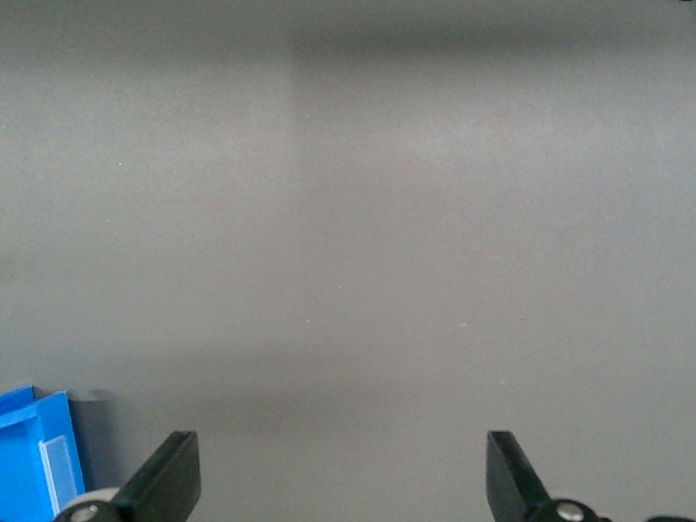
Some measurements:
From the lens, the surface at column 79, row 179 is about 60.6 cm away.
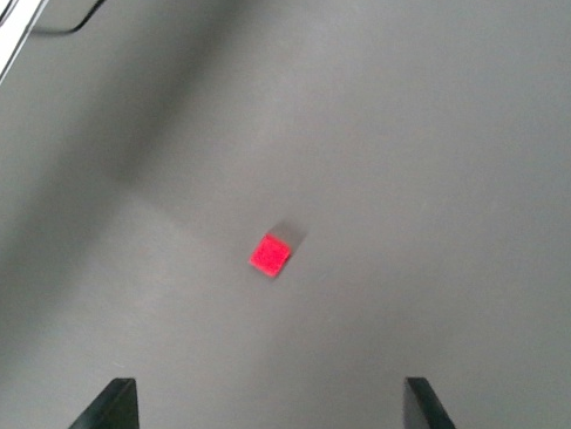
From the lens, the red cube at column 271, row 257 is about 57.1 cm away.
